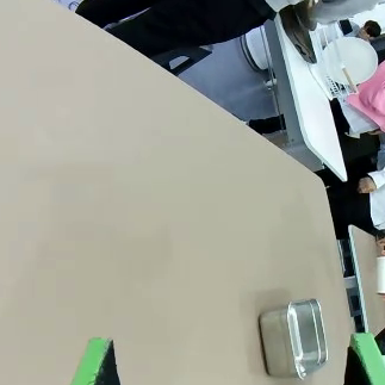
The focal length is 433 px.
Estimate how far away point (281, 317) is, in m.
0.65
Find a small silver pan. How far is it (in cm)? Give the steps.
Location: (293, 340)
Endpoints: (288, 304), (299, 378)
Span in the image = √((299 − 288)² + (378 − 304)²) = 75 px
Real span ≈ 11.6 cm
Distance from the camera = focal length × real span / span in the image = 433 × 11.6 / 75 = 67.0 cm
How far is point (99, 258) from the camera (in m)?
0.40
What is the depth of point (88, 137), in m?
0.42
